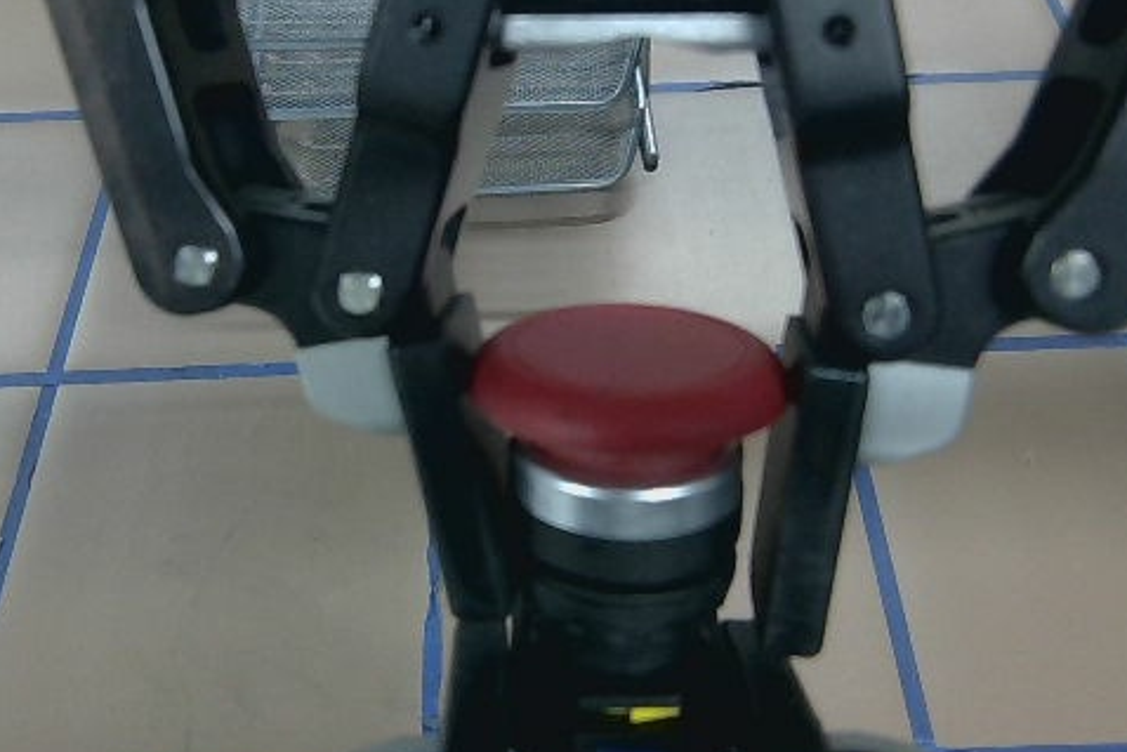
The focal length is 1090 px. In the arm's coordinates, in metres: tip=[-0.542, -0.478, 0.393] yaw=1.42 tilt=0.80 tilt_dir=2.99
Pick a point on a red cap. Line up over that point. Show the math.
Red cap: pixel (628, 397)
Spot straight below the gripper: (612, 688)
Offset right in the image ≈ 0.000 m
Offset up in the image ≈ 0.012 m
Image right, in the arm's axes = (cos(yaw), sin(yaw)) = (cos(1.42), sin(1.42)) = (0.150, 0.989)
Image up, in the arm's axes = (-sin(yaw), cos(yaw)) = (-0.989, 0.150)
Move = offset right × image right + offset up × image up = 0.000 × (0.150, 0.989) + 0.012 × (-0.989, 0.150) = (-0.012, 0.002) m
New position = tip + move = (-0.542, -0.478) + (-0.012, 0.002) = (-0.554, -0.476) m
Length of the move = √((-0.012)² + 0.002²) = 0.012 m
Lined up before the move (within 0.02 m)? 0.012 < 0.02, so yes
